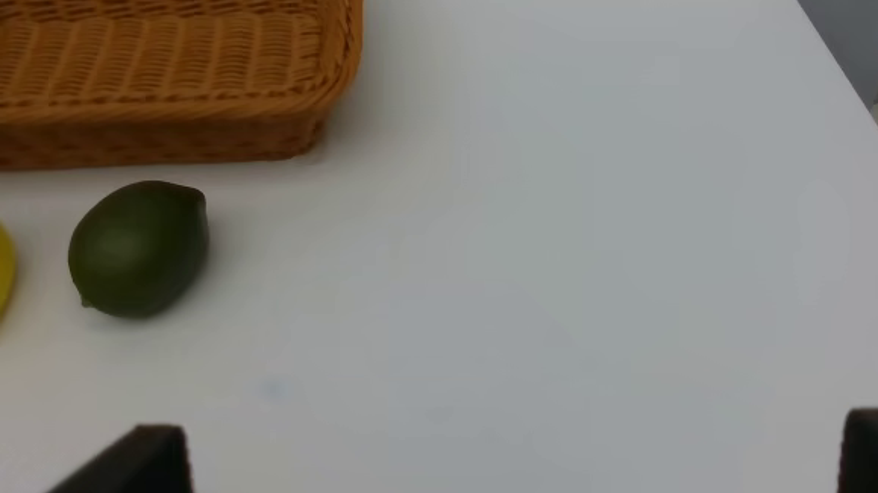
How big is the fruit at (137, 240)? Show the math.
True span ≈ 6.8 cm
Opposite edges: (137, 184), (137, 316)
Apparent span = 316 − 184 = 132 px
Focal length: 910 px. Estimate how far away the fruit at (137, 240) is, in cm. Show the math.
Depth = focal length × true span ÷ apparent span = 910 × 6.8 ÷ 132 = 46.9 cm
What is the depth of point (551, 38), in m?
0.630
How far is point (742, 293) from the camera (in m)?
0.471
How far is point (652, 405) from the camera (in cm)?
42.7
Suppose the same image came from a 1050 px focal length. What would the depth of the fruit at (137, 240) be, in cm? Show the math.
Depth = focal length × true span ÷ apparent span = 1050 × 6.8 ÷ 132 = 54.1 cm
